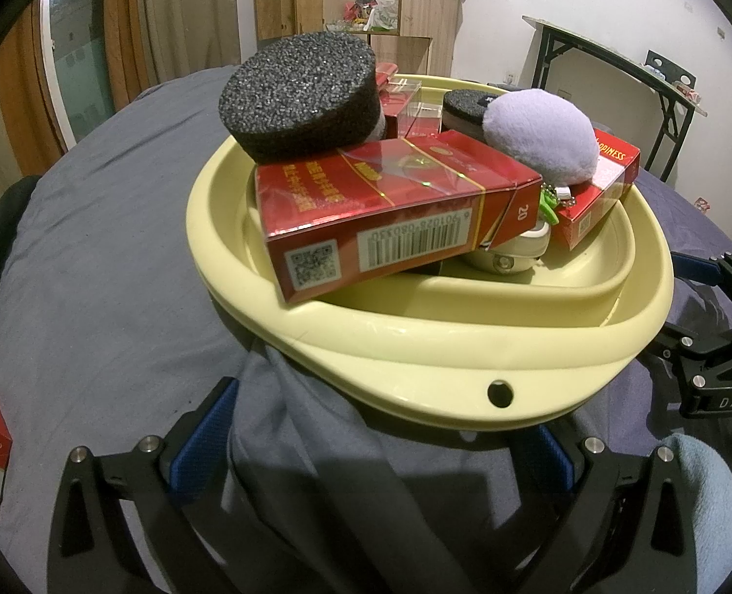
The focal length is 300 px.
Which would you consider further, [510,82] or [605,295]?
[510,82]

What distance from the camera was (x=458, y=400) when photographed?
6.1 cm

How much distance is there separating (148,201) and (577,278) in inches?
10.45

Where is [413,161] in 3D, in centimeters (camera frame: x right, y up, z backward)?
(1.4, 4.0, -8.0)

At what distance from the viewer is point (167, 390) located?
0.306ft

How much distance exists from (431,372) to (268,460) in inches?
2.32

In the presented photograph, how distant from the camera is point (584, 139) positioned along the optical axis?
0.089 metres

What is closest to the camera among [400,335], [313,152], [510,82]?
[400,335]

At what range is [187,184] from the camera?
17.1cm

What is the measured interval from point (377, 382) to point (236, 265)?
0.052m

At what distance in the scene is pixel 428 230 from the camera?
72 millimetres

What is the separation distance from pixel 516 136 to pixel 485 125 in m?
0.014

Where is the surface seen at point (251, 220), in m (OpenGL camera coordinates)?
(-0.050, 0.033, -0.119)

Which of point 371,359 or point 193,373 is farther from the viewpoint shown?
point 193,373

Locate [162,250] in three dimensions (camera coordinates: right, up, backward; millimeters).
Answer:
(-112, 25, -135)

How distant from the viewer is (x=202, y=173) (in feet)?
0.365

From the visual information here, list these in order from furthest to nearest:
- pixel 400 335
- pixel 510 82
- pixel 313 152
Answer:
pixel 510 82 > pixel 313 152 > pixel 400 335

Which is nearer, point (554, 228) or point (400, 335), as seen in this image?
point (400, 335)

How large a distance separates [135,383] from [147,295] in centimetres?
4.6

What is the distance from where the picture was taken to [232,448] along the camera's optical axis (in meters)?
0.083

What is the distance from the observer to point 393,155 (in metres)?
0.083

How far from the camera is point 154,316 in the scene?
111 mm
